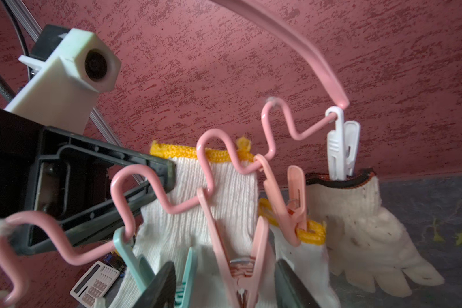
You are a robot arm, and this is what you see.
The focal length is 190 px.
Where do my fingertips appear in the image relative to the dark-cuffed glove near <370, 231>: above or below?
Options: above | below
below
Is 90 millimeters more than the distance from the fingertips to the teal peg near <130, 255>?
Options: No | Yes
Yes
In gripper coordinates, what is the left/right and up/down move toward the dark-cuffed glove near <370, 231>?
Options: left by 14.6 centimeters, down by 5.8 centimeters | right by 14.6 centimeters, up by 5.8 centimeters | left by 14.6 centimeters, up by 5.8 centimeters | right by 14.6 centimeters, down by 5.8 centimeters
right by 14.6 centimeters, down by 5.8 centimeters
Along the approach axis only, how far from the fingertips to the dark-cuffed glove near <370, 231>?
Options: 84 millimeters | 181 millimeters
84 millimeters
